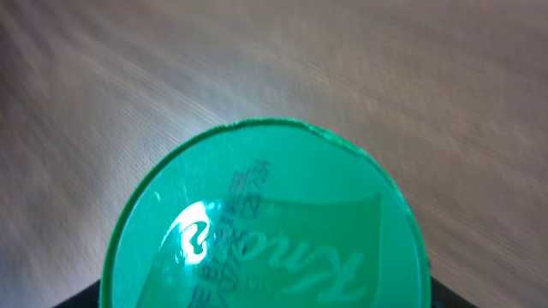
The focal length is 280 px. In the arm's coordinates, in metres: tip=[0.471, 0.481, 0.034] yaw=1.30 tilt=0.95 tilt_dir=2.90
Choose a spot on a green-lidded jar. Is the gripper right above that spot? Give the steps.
Green-lidded jar: pixel (267, 222)
Where the gripper would land: (270, 254)
Error right in the picture: about 0.001 m
Error up in the picture: about 0.001 m
Picture right, in the arm's axes = (cos(yaw), sin(yaw)) = (cos(1.30), sin(1.30)) = (0.267, 0.964)
Picture up, in the arm's axes = (-sin(yaw), cos(yaw)) = (-0.964, 0.267)
Move = error right * picture right + error up * picture up = 0.001 * (0.267, 0.964) + 0.001 * (-0.964, 0.267) = (-0.001, 0.001) m
Goal = tip + move = (0.471, 0.481) + (-0.001, 0.001) = (0.470, 0.482) m
Distance to move = sqrt((-0.001)^2 + 0.001^2) = 0.001 m
Lined up (within 0.02 m)? 0.001 < 0.02, so yes
